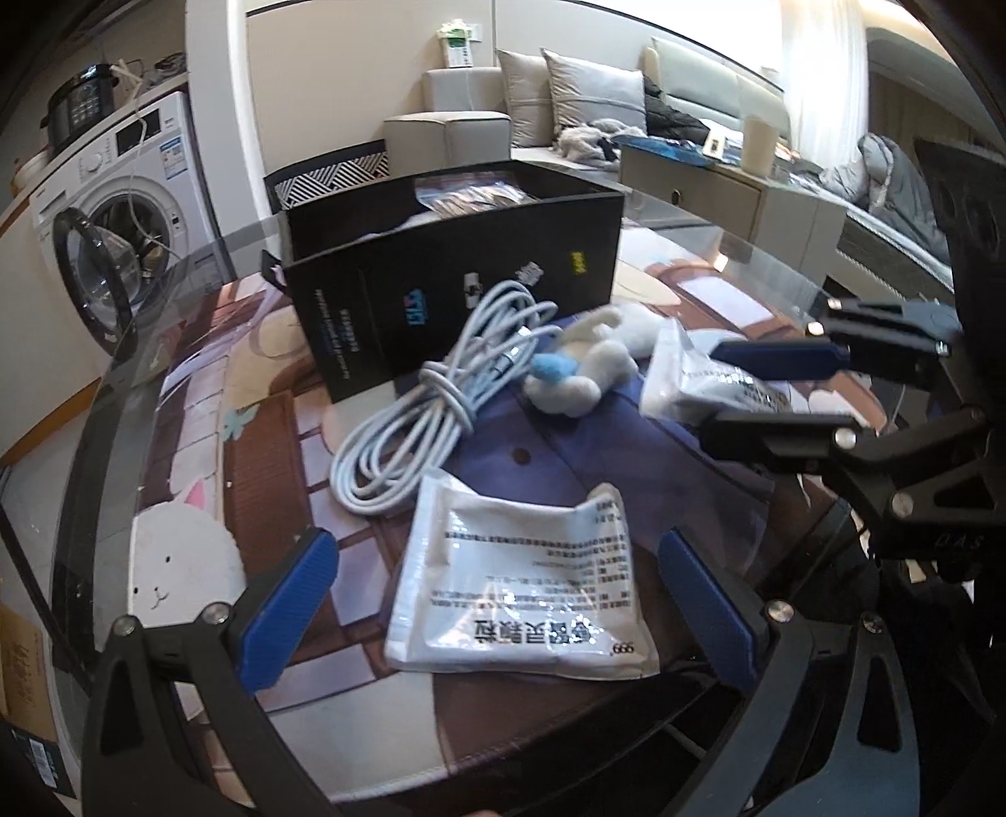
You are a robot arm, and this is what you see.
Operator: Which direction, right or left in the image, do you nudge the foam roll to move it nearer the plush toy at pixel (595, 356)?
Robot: Left
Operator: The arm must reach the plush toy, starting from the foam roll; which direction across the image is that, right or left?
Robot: Left
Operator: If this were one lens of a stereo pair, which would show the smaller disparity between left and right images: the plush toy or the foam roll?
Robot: The foam roll
